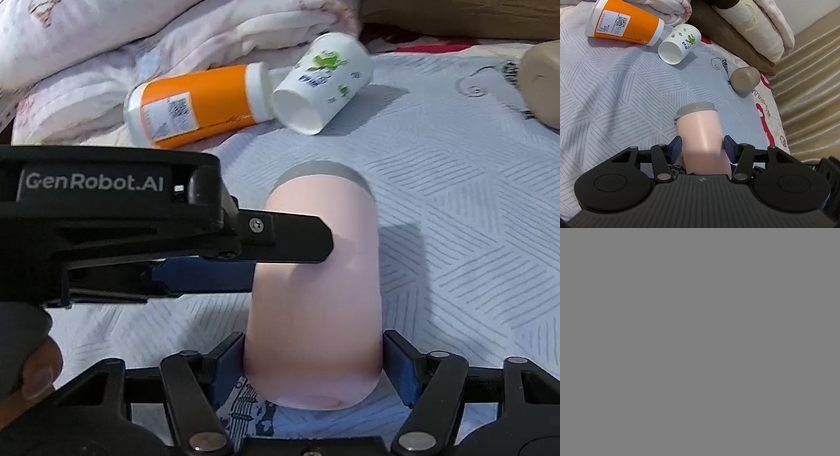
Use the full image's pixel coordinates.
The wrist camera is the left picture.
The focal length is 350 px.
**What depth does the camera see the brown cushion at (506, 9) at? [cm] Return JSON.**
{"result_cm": 34.8}

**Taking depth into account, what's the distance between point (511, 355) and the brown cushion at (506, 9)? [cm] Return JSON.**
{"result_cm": 46.8}

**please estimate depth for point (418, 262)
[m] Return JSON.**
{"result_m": 0.199}

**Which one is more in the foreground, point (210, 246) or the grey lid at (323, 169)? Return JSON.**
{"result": "point (210, 246)"}

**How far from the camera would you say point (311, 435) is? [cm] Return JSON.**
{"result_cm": 15.1}

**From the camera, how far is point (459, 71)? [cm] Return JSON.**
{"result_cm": 32.5}

